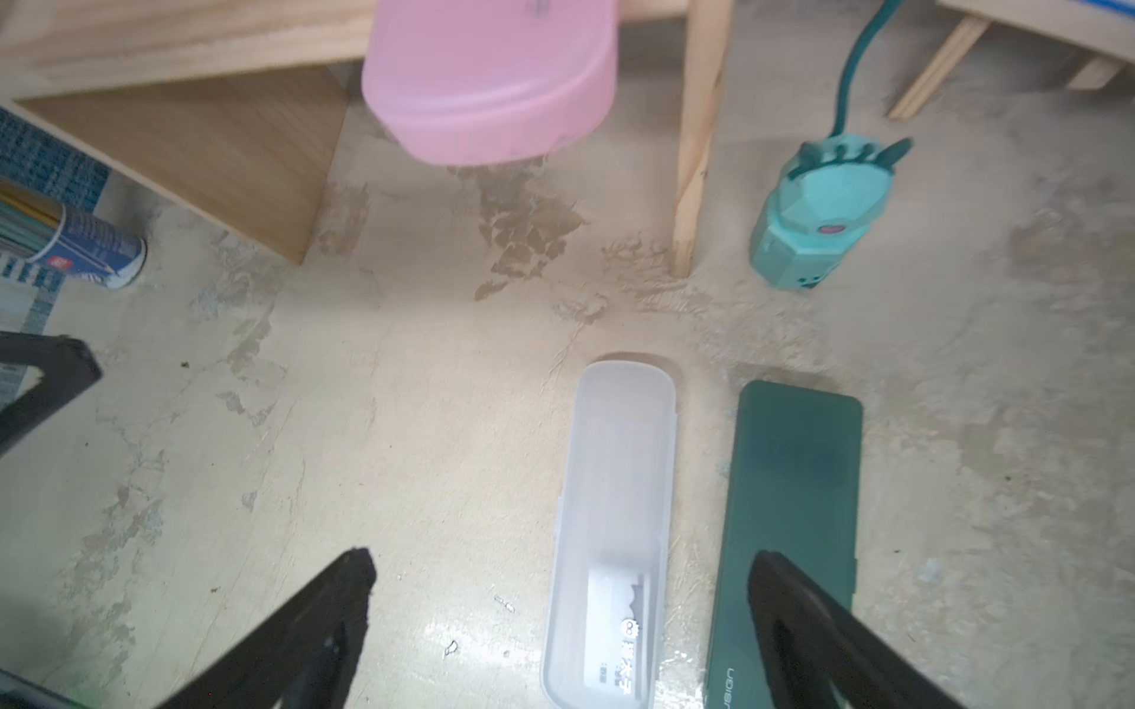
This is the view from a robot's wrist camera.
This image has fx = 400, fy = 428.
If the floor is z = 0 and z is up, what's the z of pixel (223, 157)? ~9.6 centimetres.
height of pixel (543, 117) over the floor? ~22.6 centimetres.
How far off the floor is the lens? ~31.1 centimetres.
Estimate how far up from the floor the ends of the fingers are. ~20.8 centimetres.
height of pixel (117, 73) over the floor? ~20.9 centimetres.
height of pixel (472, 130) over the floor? ~22.7 centimetres.
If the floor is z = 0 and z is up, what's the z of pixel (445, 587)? ~0.0 centimetres.
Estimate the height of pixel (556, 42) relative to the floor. ~23.4 centimetres.
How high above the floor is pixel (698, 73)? ~18.2 centimetres.
